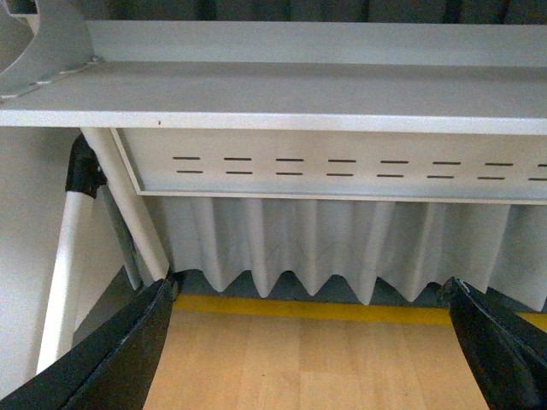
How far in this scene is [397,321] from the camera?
30.78 inches

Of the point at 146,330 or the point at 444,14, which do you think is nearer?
the point at 146,330

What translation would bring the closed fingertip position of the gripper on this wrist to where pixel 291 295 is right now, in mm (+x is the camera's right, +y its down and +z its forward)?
(38, 192, 746)

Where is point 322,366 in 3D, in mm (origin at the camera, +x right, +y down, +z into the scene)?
(100, 316, 688)

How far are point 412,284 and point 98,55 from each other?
73.0cm

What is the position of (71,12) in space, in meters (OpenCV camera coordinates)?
(-0.269, -0.264, 0.451)

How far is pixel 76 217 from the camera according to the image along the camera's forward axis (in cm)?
53.1

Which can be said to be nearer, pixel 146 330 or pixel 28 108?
pixel 146 330

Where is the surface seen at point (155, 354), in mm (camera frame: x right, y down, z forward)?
(-31, 38, 89)

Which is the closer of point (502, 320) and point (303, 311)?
point (502, 320)

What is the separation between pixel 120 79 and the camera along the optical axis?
457mm

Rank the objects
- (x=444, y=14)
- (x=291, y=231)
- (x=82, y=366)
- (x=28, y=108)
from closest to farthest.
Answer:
1. (x=82, y=366)
2. (x=28, y=108)
3. (x=444, y=14)
4. (x=291, y=231)

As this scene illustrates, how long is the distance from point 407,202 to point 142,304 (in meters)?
0.654

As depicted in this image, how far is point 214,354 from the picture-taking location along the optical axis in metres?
0.713

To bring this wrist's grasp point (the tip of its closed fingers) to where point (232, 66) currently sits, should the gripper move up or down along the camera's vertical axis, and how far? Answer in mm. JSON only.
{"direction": "up", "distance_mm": 230}

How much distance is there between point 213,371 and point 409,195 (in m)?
0.509

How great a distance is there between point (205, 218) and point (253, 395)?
1.158 feet

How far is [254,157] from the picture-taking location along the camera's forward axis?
574 mm

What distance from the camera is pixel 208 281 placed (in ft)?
2.871

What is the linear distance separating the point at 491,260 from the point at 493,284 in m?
0.143

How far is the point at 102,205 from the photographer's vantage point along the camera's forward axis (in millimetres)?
682

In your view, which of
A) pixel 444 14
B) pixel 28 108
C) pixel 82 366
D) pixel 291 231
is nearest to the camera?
pixel 82 366

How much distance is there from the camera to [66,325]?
46.5 cm

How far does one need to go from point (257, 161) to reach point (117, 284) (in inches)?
18.05

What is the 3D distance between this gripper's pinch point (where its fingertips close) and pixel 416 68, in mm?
495

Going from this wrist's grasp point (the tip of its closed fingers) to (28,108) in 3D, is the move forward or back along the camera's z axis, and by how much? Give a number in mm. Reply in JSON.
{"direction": "forward", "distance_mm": 284}

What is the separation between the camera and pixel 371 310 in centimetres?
80.8
